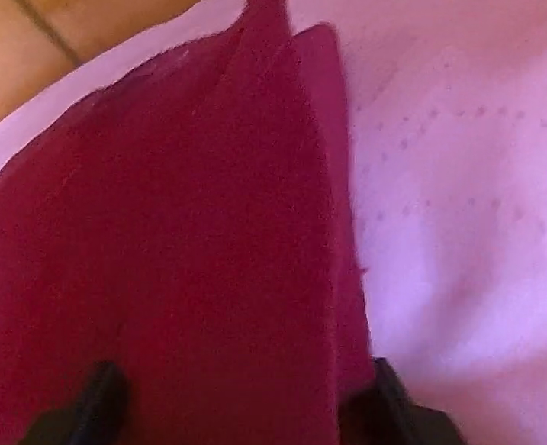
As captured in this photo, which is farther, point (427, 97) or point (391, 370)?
point (427, 97)

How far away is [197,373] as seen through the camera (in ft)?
0.36

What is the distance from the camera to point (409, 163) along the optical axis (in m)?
0.15

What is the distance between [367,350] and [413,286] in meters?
0.03

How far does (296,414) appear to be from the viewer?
0.315 feet

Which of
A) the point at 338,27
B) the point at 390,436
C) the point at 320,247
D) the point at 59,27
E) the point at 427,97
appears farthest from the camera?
the point at 59,27

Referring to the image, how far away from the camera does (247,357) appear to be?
108mm

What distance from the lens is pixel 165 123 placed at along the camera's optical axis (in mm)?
167

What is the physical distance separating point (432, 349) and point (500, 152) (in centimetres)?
7.2

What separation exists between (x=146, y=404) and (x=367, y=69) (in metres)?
0.17

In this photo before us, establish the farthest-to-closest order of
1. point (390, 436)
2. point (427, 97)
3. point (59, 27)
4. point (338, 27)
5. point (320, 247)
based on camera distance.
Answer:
1. point (59, 27)
2. point (338, 27)
3. point (427, 97)
4. point (320, 247)
5. point (390, 436)

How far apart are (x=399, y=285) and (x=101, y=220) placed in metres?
0.10

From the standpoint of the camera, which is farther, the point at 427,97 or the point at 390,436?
the point at 427,97

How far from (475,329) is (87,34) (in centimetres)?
47.3

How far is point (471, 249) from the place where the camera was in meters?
0.13

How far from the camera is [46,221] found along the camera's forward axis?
0.561 ft

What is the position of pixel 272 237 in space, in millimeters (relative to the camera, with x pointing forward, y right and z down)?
(124, 0, 4)

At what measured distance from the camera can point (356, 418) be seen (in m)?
0.10

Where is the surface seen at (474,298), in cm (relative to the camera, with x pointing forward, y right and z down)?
(11.6, 5.4, 2.0)

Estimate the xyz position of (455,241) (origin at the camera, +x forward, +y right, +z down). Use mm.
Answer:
(129, 53, 5)

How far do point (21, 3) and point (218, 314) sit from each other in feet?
1.50

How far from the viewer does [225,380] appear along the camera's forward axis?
0.349 ft

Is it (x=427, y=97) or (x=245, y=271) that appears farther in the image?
(x=427, y=97)
